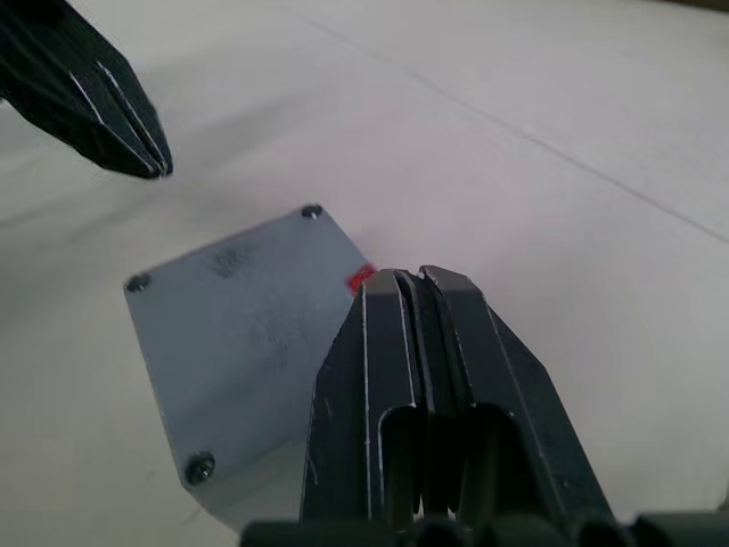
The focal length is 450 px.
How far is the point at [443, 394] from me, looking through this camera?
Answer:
~6.1 centimeters.
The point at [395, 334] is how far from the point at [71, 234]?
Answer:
~24.5 centimeters.
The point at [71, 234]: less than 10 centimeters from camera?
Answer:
No.
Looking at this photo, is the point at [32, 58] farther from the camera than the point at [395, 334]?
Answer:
Yes.
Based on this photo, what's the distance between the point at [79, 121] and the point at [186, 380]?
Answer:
~7.7 centimeters.
